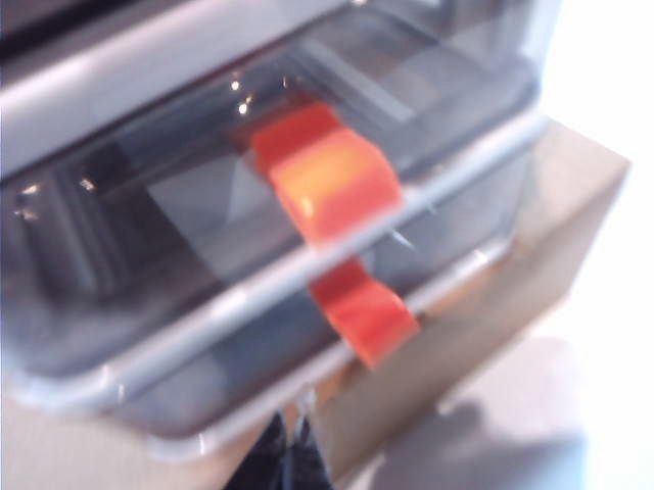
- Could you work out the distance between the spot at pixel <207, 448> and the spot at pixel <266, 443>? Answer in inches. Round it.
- Straight line: 2 in.
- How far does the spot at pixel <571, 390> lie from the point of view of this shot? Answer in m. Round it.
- Looks like 0.21 m.
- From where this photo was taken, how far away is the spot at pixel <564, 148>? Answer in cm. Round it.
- Its depth is about 17 cm.
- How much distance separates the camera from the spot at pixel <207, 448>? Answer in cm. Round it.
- Looks like 13 cm.
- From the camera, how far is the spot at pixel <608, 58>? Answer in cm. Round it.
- Approximately 33 cm.
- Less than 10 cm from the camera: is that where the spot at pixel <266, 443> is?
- yes
